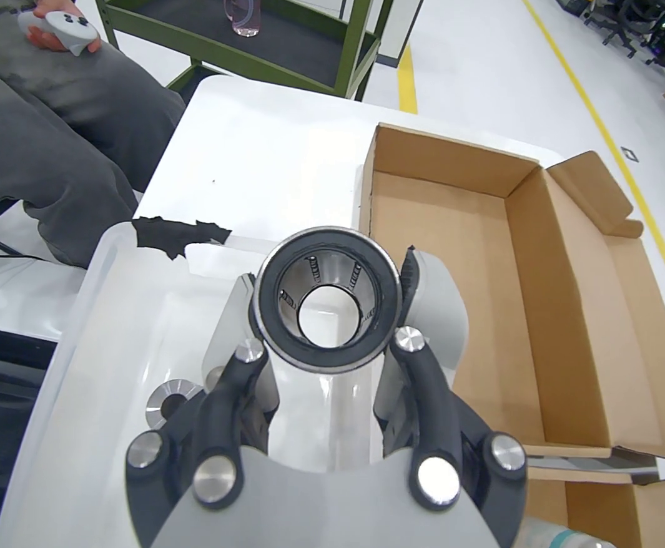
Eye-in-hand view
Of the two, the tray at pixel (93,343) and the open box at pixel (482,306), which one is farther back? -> the open box
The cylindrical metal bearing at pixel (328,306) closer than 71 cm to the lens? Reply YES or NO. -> YES
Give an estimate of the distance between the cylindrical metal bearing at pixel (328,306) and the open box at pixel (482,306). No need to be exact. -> ~18 cm
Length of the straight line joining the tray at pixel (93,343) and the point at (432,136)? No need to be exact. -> ~40 cm
